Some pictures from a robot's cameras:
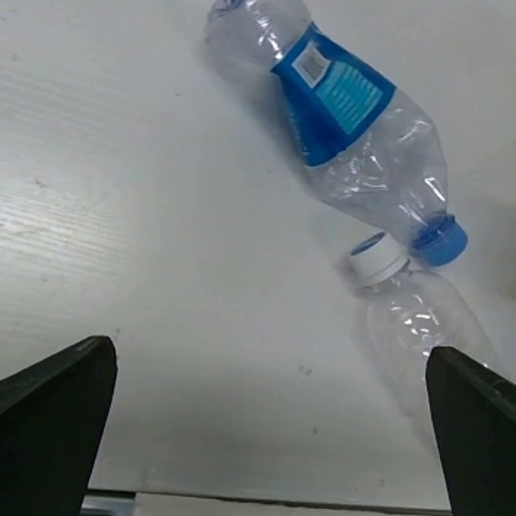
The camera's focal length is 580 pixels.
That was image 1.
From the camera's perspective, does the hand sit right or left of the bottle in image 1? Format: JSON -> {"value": "left"}
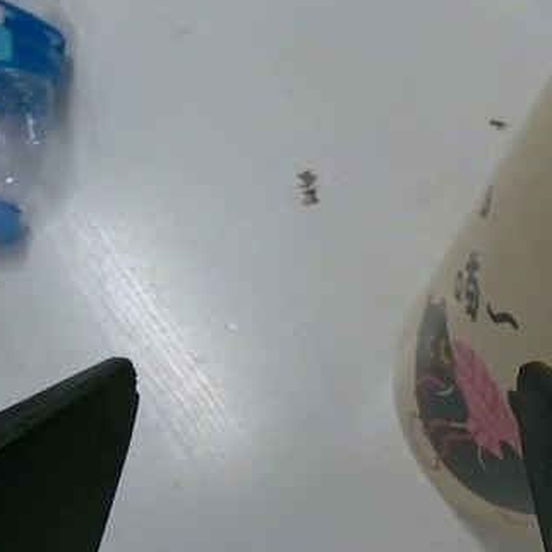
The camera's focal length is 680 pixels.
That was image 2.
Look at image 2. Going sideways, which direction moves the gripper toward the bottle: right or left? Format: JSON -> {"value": "left"}
